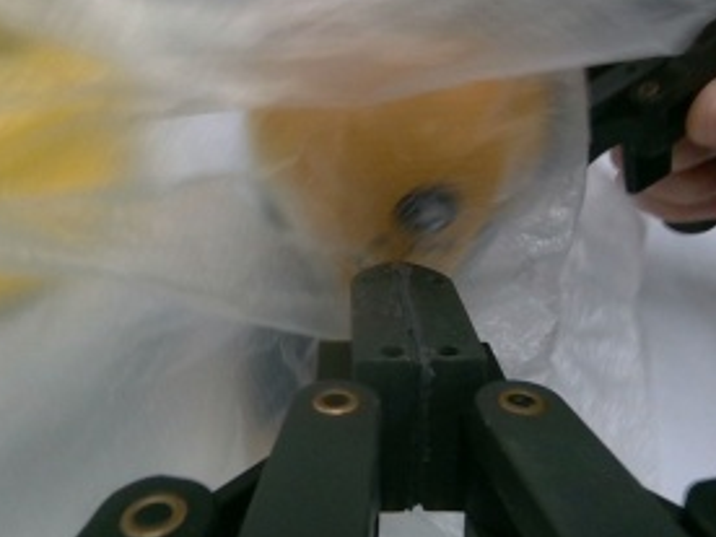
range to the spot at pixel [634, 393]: 0.24 meters
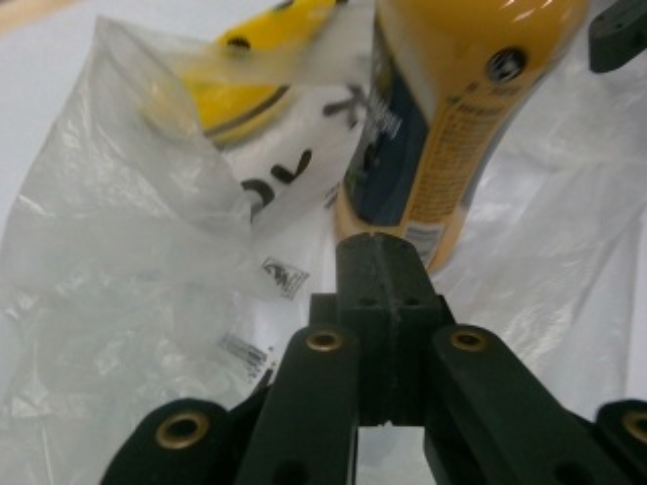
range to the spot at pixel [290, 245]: 0.21 meters
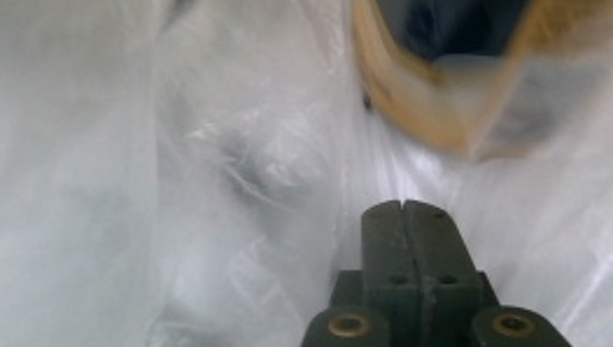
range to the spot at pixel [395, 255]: 0.09 meters
